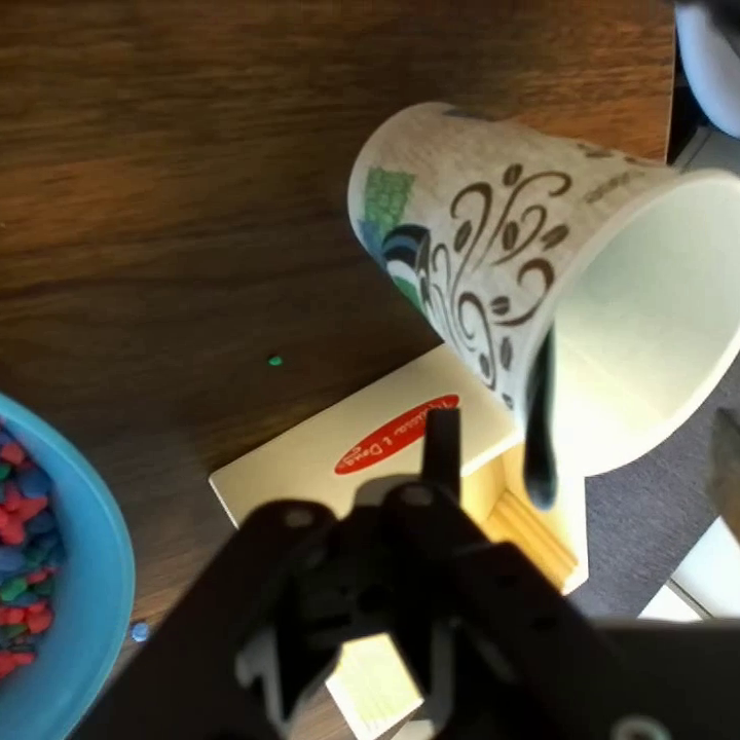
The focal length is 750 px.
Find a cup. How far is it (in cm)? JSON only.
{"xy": [530, 229], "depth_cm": 18.1}
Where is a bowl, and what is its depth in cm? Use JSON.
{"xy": [46, 692], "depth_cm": 21.6}
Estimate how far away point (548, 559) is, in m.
0.371
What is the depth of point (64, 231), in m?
0.208
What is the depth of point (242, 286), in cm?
24.8
